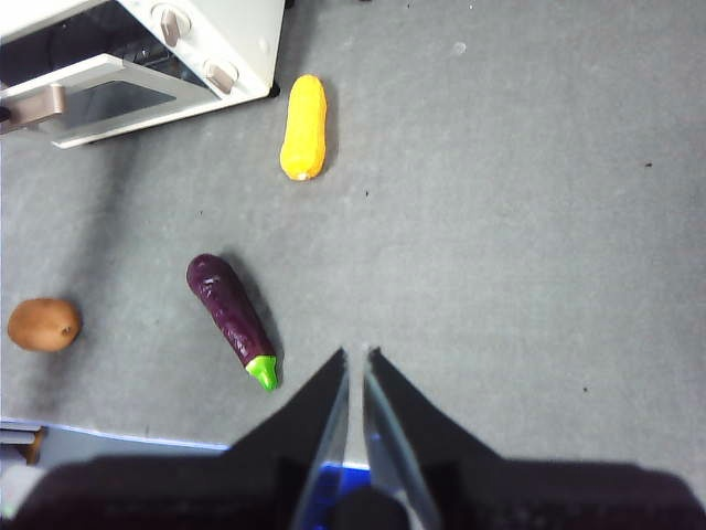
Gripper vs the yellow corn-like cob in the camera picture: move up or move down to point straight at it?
up
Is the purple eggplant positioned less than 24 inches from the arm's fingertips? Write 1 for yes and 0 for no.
1
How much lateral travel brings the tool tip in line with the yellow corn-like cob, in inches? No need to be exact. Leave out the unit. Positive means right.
-2
